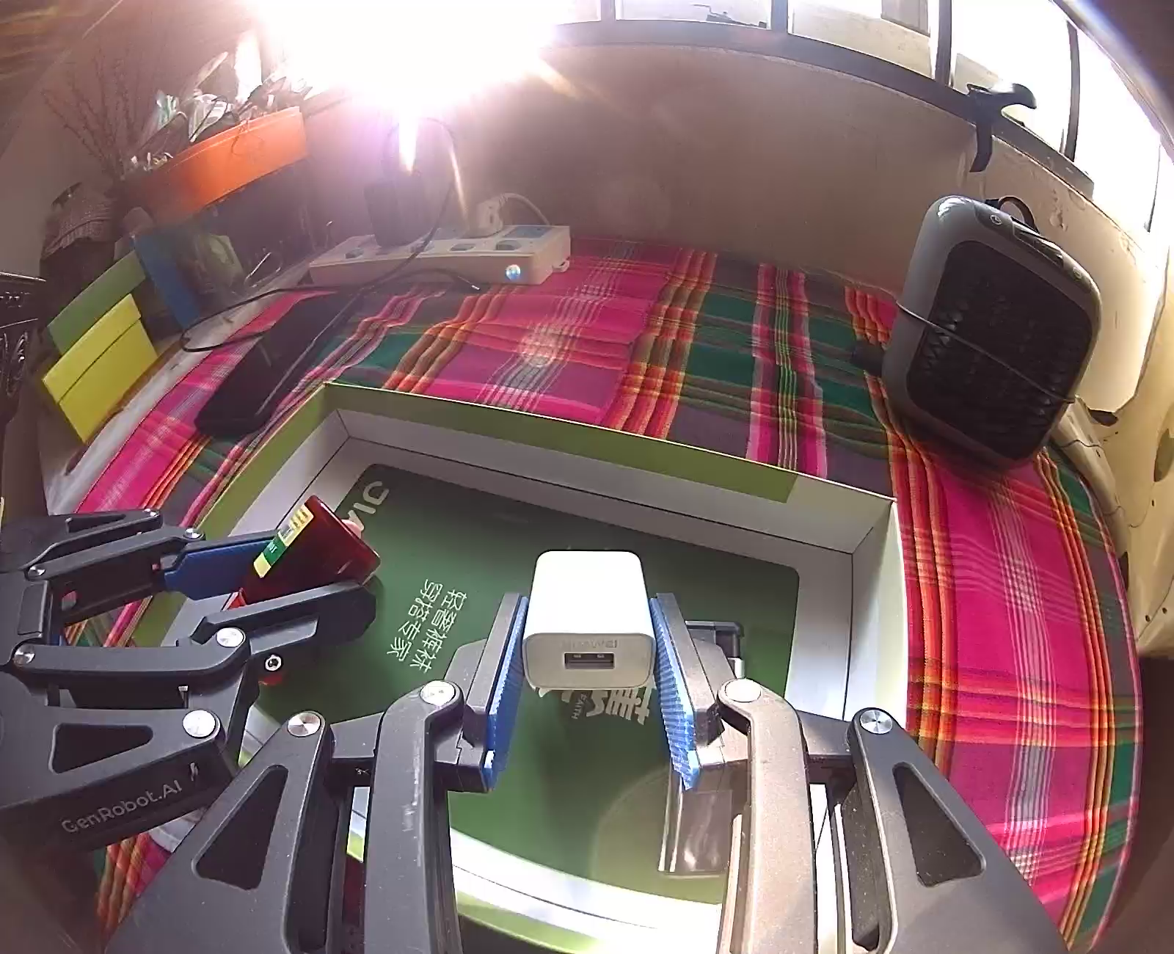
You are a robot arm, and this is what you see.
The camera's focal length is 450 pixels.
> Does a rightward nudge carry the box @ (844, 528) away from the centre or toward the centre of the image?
away from the centre
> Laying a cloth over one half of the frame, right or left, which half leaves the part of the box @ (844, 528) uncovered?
left
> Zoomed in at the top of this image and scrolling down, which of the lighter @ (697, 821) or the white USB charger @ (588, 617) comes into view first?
the white USB charger
